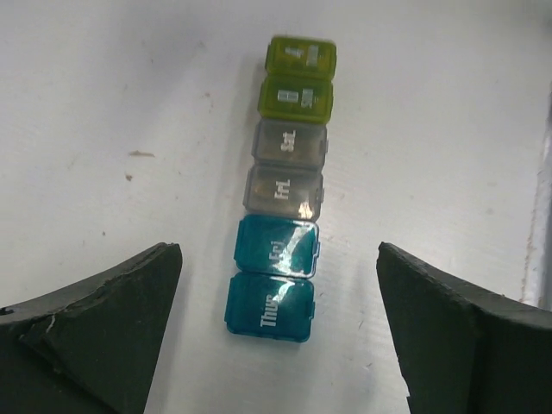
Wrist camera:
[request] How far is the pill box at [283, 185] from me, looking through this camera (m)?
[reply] Approximately 0.177 metres.
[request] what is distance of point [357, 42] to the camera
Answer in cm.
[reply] Maybe 23.5 centimetres.
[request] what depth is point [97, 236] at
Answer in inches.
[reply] Somewhere near 7.4 inches.
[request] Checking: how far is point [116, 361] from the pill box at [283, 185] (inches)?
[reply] It comes to 4.3 inches.
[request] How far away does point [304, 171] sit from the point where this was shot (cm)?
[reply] 18.0 centimetres.
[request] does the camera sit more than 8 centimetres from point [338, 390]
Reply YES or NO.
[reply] YES
